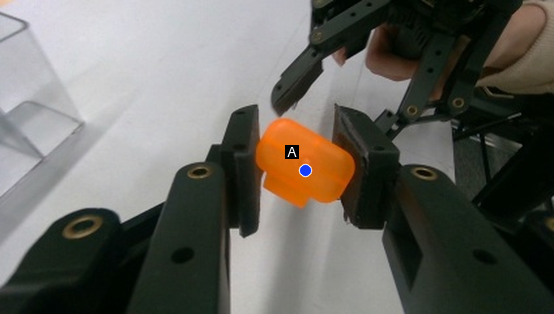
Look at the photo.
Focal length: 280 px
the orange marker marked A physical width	1.2 inches
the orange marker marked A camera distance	3.4 inches
